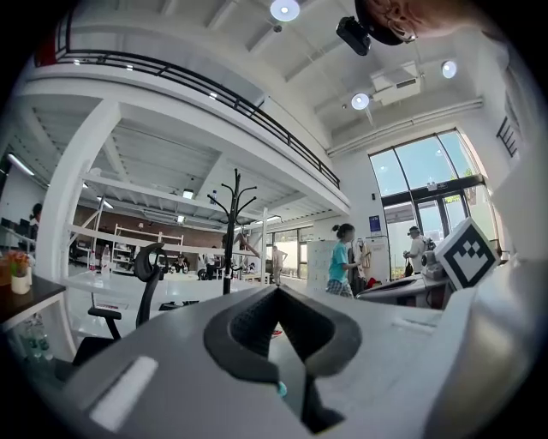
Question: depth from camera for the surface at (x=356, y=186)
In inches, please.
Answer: 141.9in

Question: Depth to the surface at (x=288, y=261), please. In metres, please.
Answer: 5.257m

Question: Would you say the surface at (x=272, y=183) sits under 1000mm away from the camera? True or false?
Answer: false

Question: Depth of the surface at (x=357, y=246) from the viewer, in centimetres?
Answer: 307.6cm

